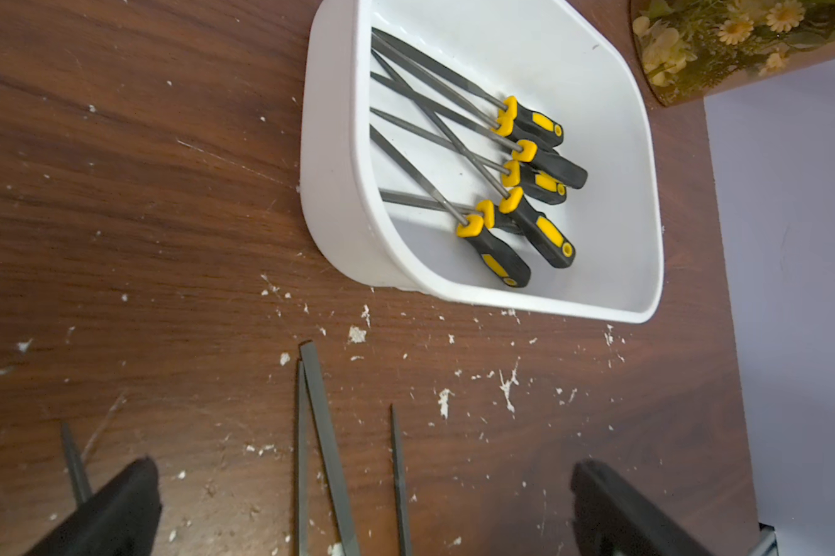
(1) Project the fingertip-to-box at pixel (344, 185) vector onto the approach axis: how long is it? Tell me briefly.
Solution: 3.0 inches in the pointing direction.
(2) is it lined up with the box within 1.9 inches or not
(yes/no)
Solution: yes
